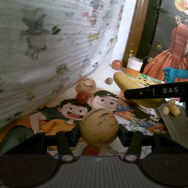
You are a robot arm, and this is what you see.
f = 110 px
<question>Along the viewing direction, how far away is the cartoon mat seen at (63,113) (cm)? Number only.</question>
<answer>22</answer>
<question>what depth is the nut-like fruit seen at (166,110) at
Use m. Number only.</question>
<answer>0.29</answer>
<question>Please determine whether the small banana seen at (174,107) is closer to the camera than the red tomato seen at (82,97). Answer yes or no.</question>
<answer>No</answer>
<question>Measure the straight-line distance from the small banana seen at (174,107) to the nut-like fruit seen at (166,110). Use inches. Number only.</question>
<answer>2</answer>
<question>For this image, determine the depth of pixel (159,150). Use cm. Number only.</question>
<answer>6</answer>
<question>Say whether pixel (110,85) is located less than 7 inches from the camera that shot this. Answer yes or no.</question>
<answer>No</answer>
